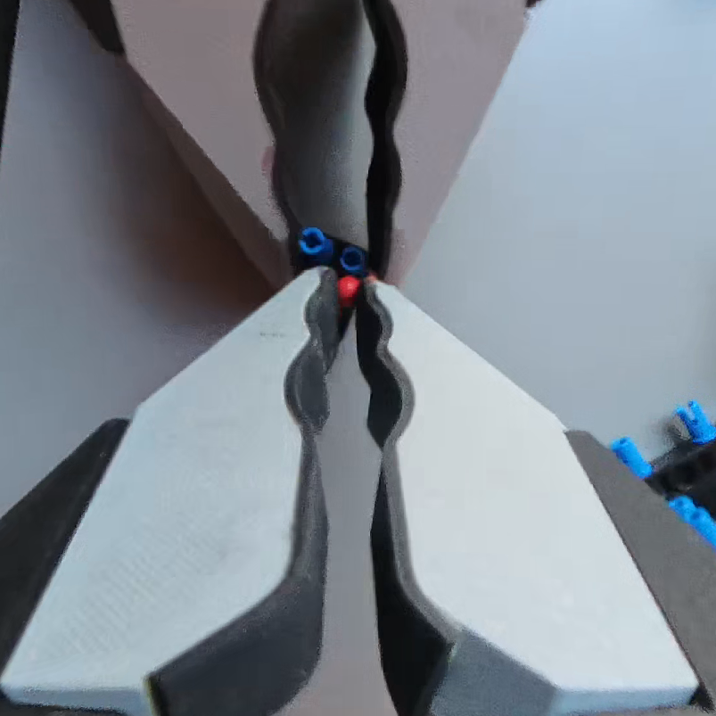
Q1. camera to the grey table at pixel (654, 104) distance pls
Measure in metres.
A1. The camera is 0.161 m from the grey table at pixel (654, 104).

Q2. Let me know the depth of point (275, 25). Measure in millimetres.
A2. Around 166 mm.

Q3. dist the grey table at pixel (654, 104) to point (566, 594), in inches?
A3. Just about 5.0 in.

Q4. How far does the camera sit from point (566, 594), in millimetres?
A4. About 73 mm.

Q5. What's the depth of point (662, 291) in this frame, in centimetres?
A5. Estimated at 16.2 cm.

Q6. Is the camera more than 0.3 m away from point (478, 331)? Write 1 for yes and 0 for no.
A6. 0

